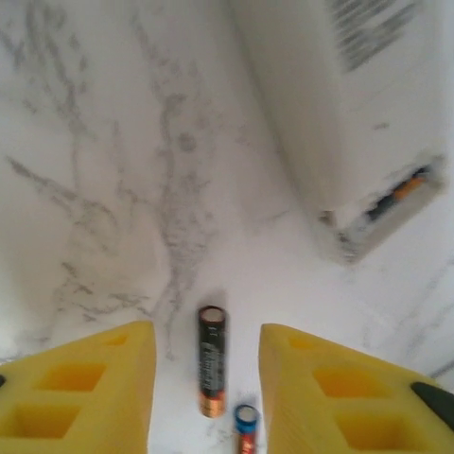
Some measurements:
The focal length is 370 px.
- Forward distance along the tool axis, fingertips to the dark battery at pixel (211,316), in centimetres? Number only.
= 2.1
